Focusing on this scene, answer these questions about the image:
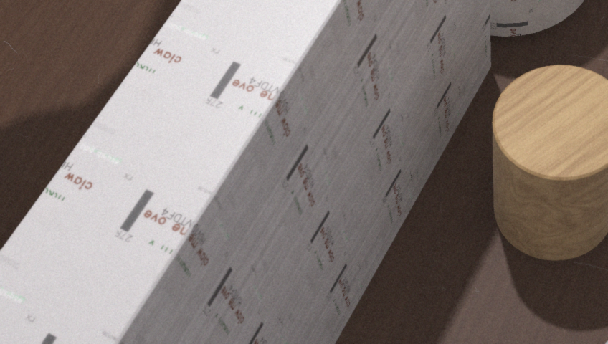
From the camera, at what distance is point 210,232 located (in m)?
0.311

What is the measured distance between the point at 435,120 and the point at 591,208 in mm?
85

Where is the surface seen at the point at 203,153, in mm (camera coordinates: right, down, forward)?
(-30, -6, 311)

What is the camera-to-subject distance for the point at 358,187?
416 mm

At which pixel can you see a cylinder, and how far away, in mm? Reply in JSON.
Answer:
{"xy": [552, 162], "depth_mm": 407}

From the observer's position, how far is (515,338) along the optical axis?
1.499 ft

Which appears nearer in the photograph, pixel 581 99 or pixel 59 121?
pixel 581 99

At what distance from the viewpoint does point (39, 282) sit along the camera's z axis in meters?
0.299

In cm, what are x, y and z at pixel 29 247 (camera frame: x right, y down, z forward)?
(-8.2, 2.3, 30.5)

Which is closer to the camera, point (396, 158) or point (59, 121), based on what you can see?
point (396, 158)

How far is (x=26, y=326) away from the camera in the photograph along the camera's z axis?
293 millimetres

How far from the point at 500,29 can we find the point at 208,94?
0.806 feet

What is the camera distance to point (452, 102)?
49.0cm

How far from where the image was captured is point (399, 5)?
37.9 cm

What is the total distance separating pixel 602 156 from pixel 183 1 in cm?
17.8

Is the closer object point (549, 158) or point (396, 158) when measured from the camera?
point (549, 158)

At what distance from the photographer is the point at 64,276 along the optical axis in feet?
0.979

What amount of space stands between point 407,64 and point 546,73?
6.2 cm
